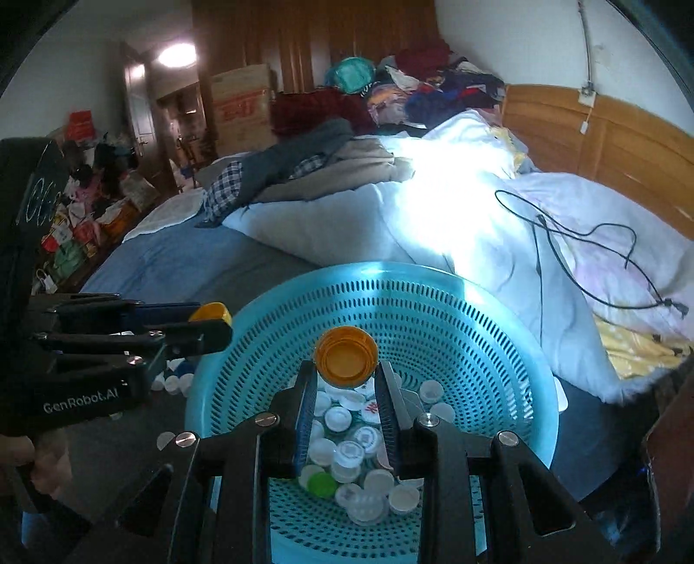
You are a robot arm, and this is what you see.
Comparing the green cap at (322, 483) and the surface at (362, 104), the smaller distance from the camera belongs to the green cap at (322, 483).
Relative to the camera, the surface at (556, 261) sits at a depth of 33.2 cm.
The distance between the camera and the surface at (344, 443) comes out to 25.2 cm.
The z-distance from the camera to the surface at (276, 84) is 142.1 cm.
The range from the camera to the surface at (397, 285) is 35.2 cm.
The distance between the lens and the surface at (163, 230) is 85.5 cm.
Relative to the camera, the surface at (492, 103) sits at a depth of 99.7 cm.
